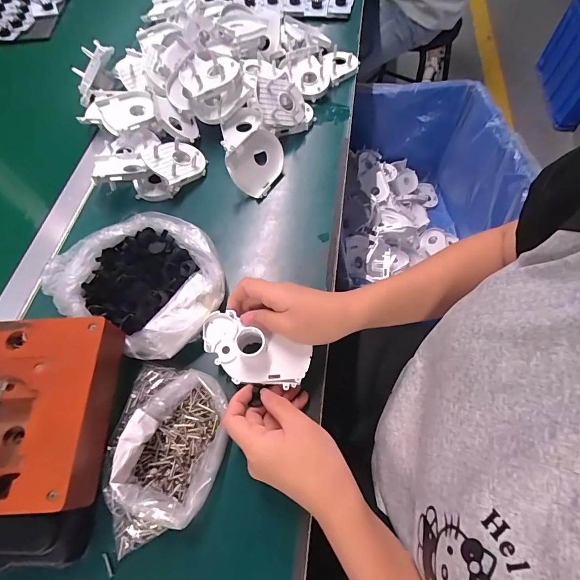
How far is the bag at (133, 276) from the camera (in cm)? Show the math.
Opposite edges: (55, 256), (193, 340)
Real span ≈ 18.3 cm
Span in pixels = √((193 − 55)² + (340 − 256)²) = 162 px
Focal length ≈ 340 px
Depth = focal length × real span / span in pixels = 340 × 18.3 / 162 = 38.4 cm
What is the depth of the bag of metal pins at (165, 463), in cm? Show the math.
Opposite edges: (193, 370), (119, 561)
Real span ≈ 18.3 cm
Span in pixels = √((193 − 119)² + (561 − 370)²) = 205 px
Depth = focal length × real span / span in pixels = 340 × 18.3 / 205 = 30.4 cm
